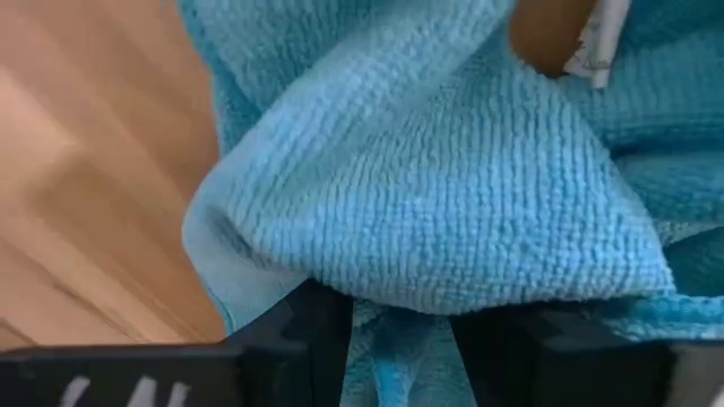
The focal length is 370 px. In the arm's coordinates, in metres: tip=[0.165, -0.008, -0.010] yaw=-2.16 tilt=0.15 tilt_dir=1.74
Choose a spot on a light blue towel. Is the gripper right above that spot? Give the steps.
Light blue towel: at (454, 180)
Where the gripper would land: (399, 267)
Gap right in the image ~ 0.009 m
Gap up in the image ~ 0.037 m
Image right, in the arm's axes = (cos(yaw), sin(yaw)) = (cos(-2.16), sin(-2.16)) = (-0.556, -0.831)
Image up, in the arm's axes = (-sin(yaw), cos(yaw)) = (0.831, -0.556)
Move = gap right * image right + gap up * image up = 0.009 * (-0.556, -0.831) + 0.037 * (0.831, -0.556) = (0.026, -0.028) m
Target = tip + move = (0.165, -0.008) + (0.026, -0.028) = (0.191, -0.036) m
Length of the move = sqrt(0.026**2 + (-0.028)**2) = 0.038 m
Lined up (within 0.02 m)? 0.038 >= 0.02, so no
